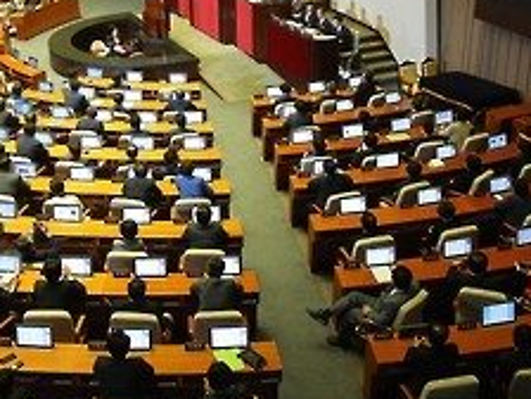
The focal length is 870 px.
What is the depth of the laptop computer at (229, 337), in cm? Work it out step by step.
Opposite edges: (209, 338), (248, 337)
Physical size ≈ 33.4 cm
Apparent size = √((248 - 209)² + (338 - 337)²) = 39 px
Depth = focal length · physical size / apparent size = 870 · 33.4 / 39 = 745.1 cm
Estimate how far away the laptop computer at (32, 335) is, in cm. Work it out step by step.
Opposite edges: (14, 337), (53, 338)
Physical size ≈ 33.4 cm
Apparent size = √((53 - 14)² + (338 - 337)²) = 39 px
Depth = focal length · physical size / apparent size = 870 · 33.4 / 39 = 745.1 cm
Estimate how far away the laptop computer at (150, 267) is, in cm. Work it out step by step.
Opposite edges: (133, 267), (166, 266)
Physical size ≈ 32.6 cm
Apparent size = √((166 - 133)² + (267 - 266)²) = 33 px
Depth = focal length · physical size / apparent size = 870 · 32.6 / 33 = 859.5 cm
